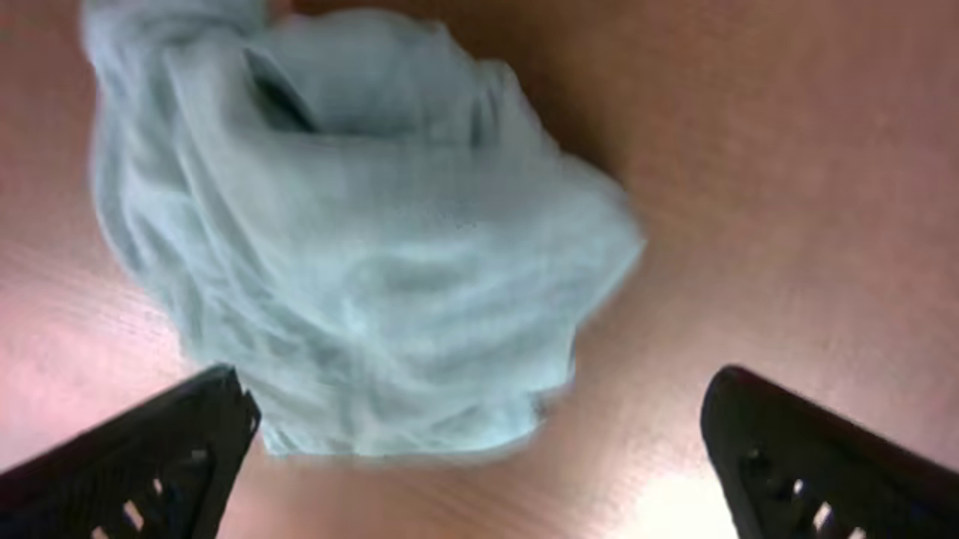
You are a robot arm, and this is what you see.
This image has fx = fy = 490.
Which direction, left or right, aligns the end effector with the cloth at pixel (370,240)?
Left.
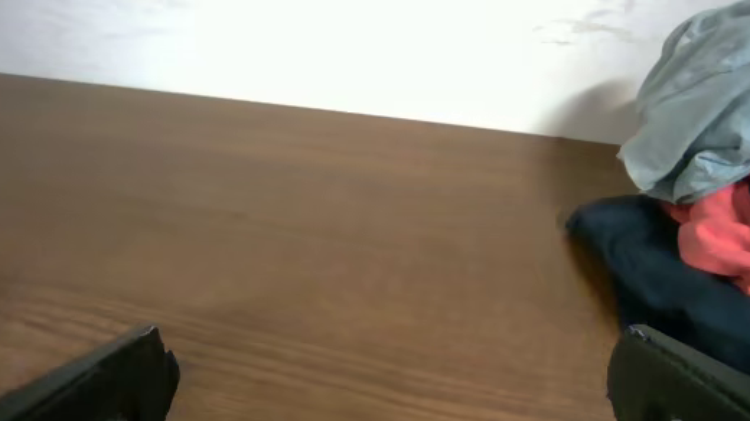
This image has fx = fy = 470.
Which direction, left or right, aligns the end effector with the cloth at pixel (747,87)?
Right.
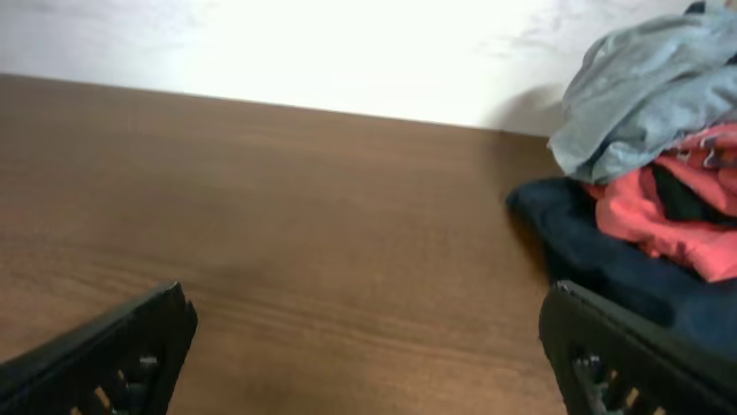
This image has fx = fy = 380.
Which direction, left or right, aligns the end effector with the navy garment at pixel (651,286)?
Right.
